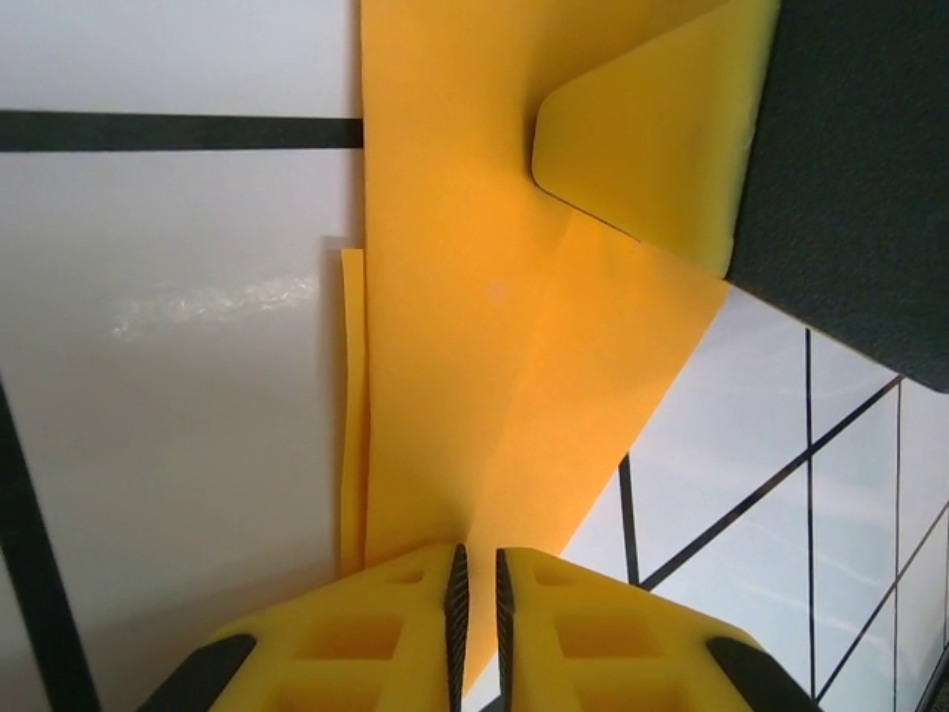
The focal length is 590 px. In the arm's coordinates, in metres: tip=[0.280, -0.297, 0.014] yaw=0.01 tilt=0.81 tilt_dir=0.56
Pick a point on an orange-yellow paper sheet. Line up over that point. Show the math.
Orange-yellow paper sheet: pixel (531, 333)
Spot straight below the gripper: (461, 563)
Error right in the picture ≈ 0.015 m
Error up in the picture ≈ 0.038 m
Picture right, in the arm's axes = (cos(yaw), sin(yaw)) = (cos(0.01), sin(0.01)) = (1.000, 0.010)
Picture up, in the arm's axes = (-sin(yaw), cos(yaw)) = (-0.010, 1.000)
Move = error right × picture right + error up × picture up = 0.015 × (1.000, 0.010) + 0.038 × (-0.010, 1.000) = (0.015, 0.038) m
Goal = tip + move = (0.280, -0.297) + (0.015, 0.038) = (0.295, -0.259) m
Distance to move = √(0.015² + 0.038²) = 0.041 m
Lined up before moving (within 0.02 m)? 0.041 ≥ 0.02, so no
